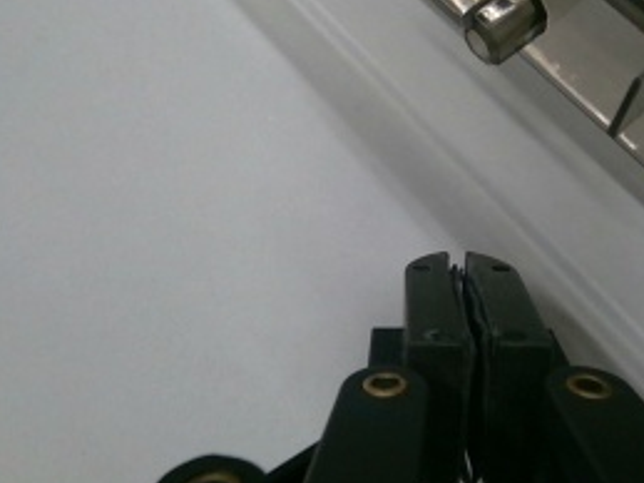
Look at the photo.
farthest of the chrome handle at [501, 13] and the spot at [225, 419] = The spot at [225, 419]
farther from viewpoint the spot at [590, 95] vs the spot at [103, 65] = The spot at [103, 65]
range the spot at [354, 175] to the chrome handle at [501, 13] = 5.6 centimeters
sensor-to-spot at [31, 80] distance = 16.1 centimeters
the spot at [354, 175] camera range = 13.1 centimeters
